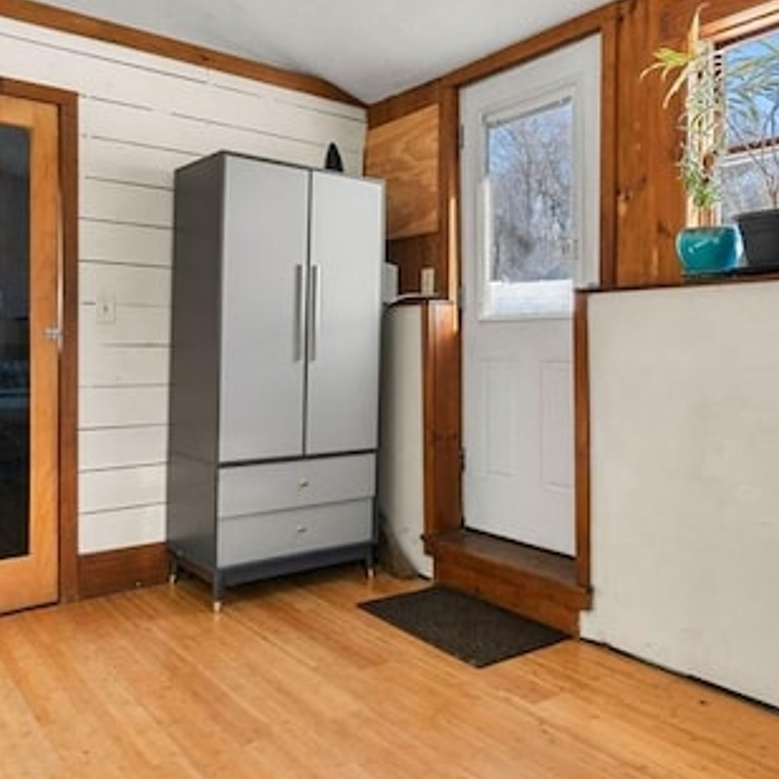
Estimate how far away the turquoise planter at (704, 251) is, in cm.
238.7
